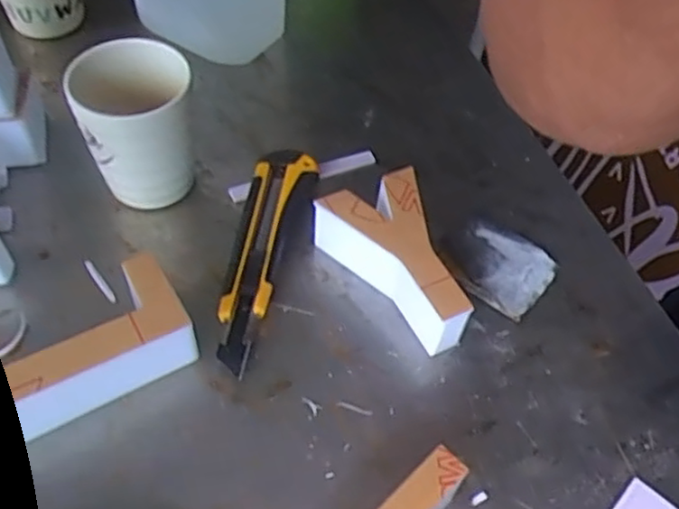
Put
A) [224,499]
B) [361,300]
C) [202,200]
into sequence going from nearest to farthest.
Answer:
1. [224,499]
2. [361,300]
3. [202,200]

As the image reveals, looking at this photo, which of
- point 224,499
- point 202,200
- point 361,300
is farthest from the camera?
point 202,200

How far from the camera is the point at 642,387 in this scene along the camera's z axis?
0.406 m

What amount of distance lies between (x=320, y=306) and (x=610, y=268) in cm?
19.4

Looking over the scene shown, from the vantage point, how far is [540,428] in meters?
0.387

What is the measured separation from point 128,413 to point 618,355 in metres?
0.292

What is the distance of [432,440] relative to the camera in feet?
1.245

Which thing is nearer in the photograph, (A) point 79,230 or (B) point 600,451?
(B) point 600,451

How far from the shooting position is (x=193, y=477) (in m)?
0.364

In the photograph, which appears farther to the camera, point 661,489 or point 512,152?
point 512,152

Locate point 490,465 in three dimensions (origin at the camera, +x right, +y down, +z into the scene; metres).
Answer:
(0.082, 0.115, 0.372)

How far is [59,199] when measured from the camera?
0.481 metres

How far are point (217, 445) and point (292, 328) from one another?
0.084 metres

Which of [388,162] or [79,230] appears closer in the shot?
[79,230]

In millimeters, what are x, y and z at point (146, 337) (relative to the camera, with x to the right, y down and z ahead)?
(-102, 44, 361)

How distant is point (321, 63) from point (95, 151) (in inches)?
8.89

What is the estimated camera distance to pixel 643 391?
405 mm

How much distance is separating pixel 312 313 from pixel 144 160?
14.0cm

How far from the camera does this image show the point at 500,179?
1.638ft

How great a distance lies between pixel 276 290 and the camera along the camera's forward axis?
0.429 m

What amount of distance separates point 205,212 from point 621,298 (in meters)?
0.282

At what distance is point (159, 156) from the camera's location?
41.9 centimetres

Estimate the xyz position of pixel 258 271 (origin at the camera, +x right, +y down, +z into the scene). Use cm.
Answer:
(-5.0, 1.0, 42.2)
